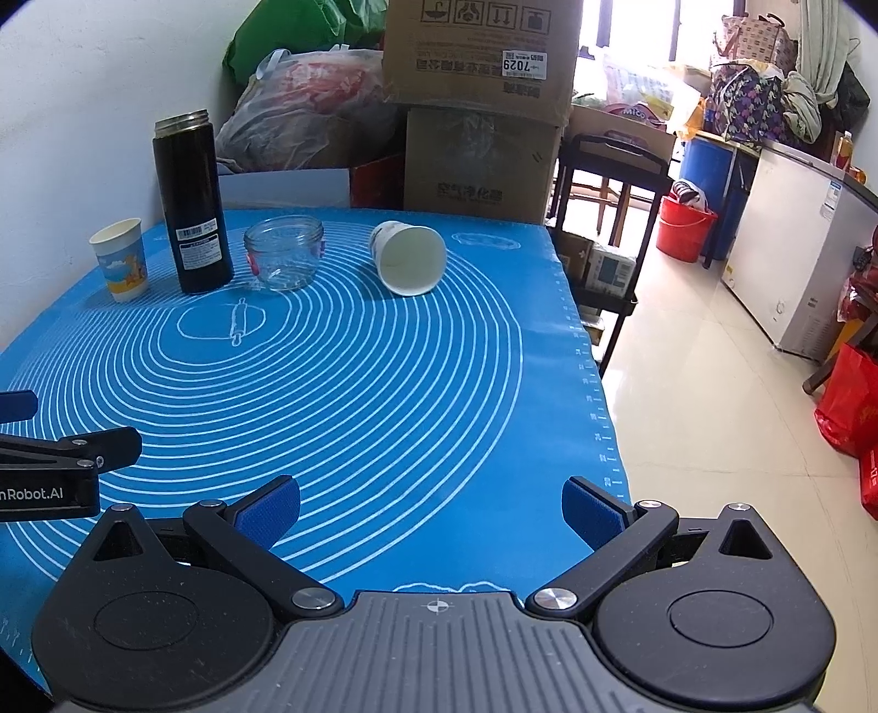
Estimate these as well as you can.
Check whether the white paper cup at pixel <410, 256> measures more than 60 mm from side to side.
Yes.

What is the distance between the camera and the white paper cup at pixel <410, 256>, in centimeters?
Around 37.1 cm.

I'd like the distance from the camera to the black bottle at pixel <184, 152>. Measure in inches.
Around 11.4 in.

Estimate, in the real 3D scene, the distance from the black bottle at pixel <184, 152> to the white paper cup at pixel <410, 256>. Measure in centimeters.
Around 25.4 cm.

